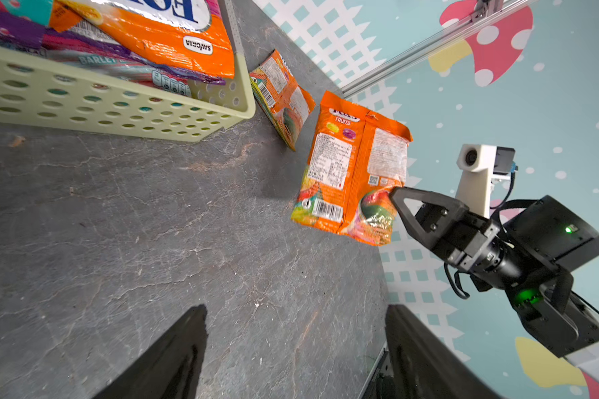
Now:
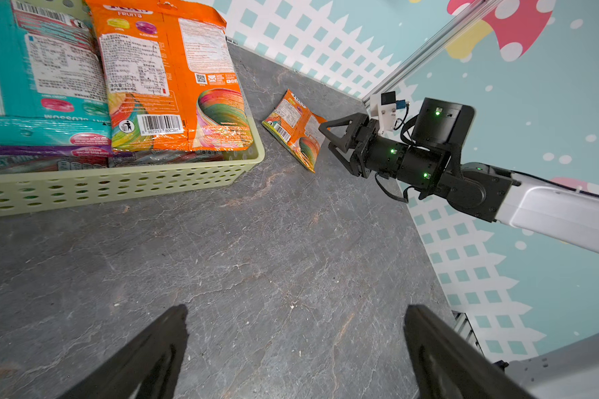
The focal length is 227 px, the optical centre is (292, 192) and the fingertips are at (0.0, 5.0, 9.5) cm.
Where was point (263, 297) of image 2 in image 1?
[224, 293]
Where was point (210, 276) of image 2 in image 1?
[155, 262]
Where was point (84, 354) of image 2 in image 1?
out of view
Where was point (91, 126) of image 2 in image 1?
out of view
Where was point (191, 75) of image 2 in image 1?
out of view
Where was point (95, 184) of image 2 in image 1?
out of view
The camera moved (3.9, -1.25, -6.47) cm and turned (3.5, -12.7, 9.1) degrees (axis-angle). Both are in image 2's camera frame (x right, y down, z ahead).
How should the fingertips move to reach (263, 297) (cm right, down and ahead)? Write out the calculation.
In image 1: (224, 293)
Lens distortion: small
Corrected for the turn = (224, 293) rotated by (-3.5, 12.7, -9.1) degrees = (292, 312)
Shift in x = 292 - 263 = 29 px
Pixels from centre = 292 - 292 = 0 px
Depth = (focal length * move right - pixels from centre * move ahead) / shift = (227 * 3.9 - 0 * (-6.47)) / 29 = (885.3 - 0) / 29 = 885.3 / 29 = 30.5 cm
Right of the camera ~ -4.0 cm
Down from the camera ~ 13.3 cm
Offset = (right, down, depth) - fingertips = (-4.0, 13.3, 30.5) - (0.0, 5.0, 9.5) = (-4.0, 8.3, 21.0) cm
Between the fingers? no
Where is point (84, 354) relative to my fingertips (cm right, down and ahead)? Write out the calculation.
In image 1: out of view, so can't triangulate
Depth by eye ~ 19.0 cm
Right of the camera ~ -17.5 cm
Down from the camera ~ 12.8 cm
Offset = (right, down, depth) - fingertips = (-17.5, 12.8, 19.0) - (0.0, 5.0, 9.5) = (-17.5, 7.8, 9.5) cm
Between the fingers? no
